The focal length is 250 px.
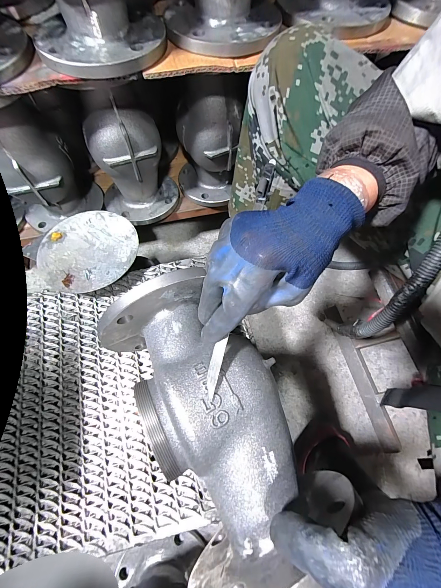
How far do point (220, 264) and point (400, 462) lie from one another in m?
0.601

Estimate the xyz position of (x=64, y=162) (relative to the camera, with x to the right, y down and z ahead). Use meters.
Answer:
(-0.289, -0.242, 0.461)

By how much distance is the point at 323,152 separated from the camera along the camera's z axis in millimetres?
245

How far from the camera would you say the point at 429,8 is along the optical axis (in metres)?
0.374

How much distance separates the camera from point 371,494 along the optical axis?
35.1 centimetres

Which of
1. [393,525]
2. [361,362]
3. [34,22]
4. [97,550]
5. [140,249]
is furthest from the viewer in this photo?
[140,249]

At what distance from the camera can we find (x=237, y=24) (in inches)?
13.77

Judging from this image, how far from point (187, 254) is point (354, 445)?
1.961 feet

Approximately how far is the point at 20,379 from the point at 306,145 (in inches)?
21.09

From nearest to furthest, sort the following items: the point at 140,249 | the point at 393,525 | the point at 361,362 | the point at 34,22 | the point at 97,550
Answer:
the point at 393,525, the point at 97,550, the point at 34,22, the point at 361,362, the point at 140,249

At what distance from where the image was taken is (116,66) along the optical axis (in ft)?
1.014

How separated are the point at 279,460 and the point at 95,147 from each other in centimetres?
52.5

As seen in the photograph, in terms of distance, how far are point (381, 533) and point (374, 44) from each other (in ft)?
1.895

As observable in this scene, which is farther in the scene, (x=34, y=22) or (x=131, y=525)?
(x=34, y=22)

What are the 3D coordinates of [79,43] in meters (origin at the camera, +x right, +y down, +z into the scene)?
(-0.179, -0.318, 0.317)

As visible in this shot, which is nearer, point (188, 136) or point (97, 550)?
point (97, 550)

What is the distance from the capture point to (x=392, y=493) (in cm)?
49.0

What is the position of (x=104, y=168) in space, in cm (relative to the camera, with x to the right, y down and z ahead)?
(-21.6, -23.4, 46.5)

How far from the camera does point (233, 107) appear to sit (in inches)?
17.49

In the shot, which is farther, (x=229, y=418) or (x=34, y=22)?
(x=34, y=22)

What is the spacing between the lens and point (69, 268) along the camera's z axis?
0.410 m

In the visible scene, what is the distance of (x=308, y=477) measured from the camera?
29.5cm

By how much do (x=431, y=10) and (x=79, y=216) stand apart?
646mm
